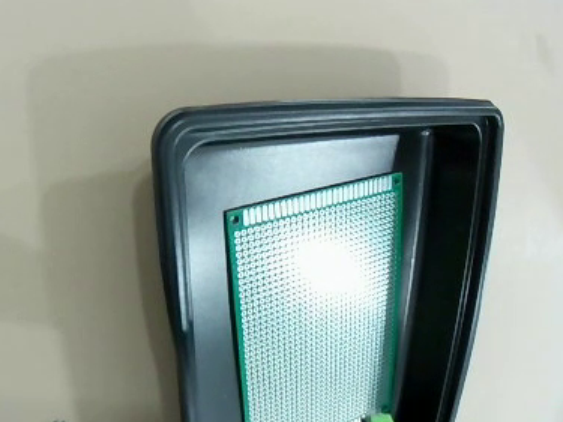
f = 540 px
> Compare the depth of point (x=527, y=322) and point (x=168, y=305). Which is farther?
point (x=527, y=322)
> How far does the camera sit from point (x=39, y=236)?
approximately 145mm
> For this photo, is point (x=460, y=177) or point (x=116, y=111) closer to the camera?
point (x=116, y=111)
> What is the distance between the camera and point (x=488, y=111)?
approximately 191mm
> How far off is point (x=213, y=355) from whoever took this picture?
approximately 188mm
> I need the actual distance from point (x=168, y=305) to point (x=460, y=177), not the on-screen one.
approximately 130mm
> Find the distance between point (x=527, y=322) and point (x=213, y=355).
approximately 230mm
